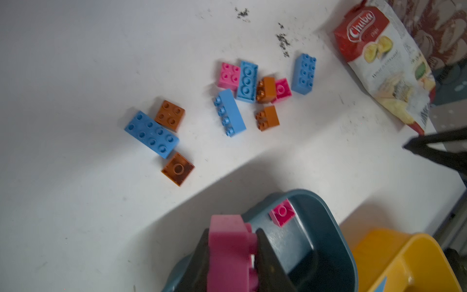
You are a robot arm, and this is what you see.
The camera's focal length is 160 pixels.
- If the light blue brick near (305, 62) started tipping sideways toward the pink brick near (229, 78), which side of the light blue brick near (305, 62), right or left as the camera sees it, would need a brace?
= left
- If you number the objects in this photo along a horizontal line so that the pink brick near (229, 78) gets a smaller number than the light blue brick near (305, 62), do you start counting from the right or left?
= left
